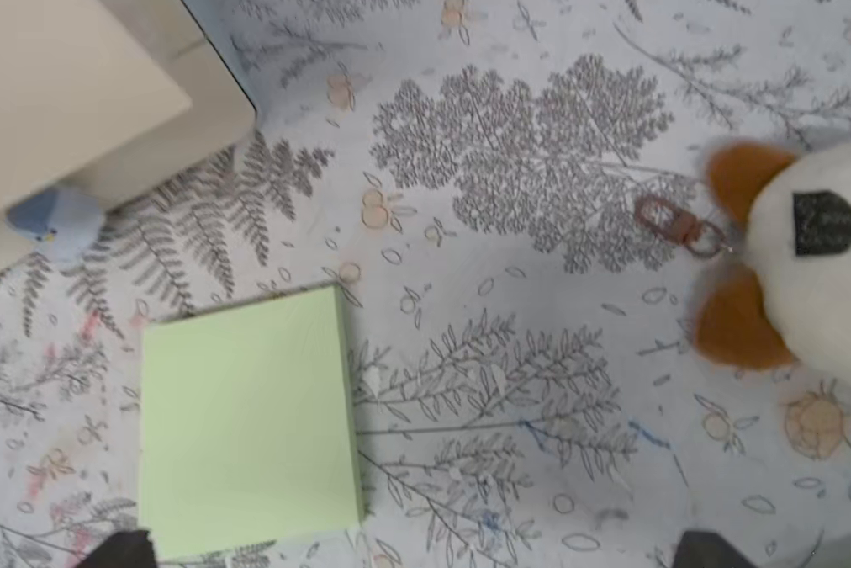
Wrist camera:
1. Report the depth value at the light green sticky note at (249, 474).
20.0 centimetres
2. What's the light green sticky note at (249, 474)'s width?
7.9 centimetres
